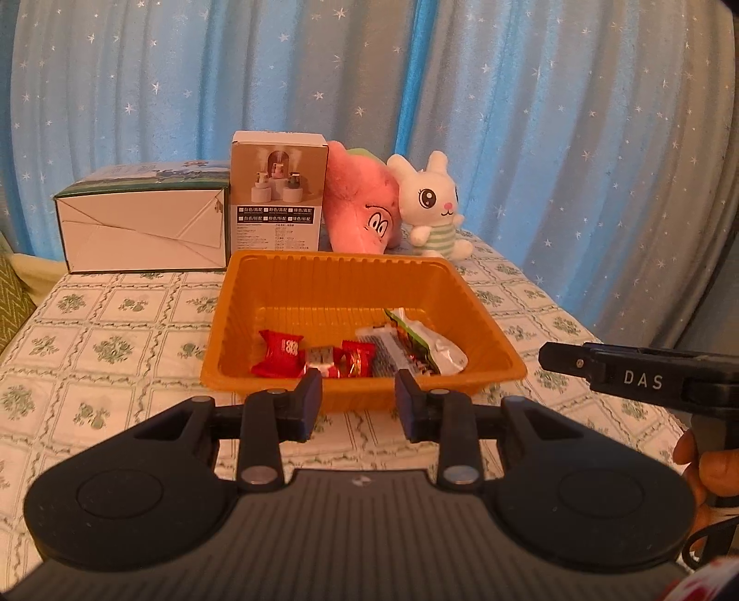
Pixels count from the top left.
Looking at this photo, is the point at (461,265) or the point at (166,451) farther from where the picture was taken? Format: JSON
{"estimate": "point at (461,265)"}
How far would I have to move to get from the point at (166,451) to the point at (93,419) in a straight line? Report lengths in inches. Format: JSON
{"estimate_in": 10.8}
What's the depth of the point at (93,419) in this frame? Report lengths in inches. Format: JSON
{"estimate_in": 9.0}
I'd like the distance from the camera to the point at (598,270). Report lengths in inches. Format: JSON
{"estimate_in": 36.2}
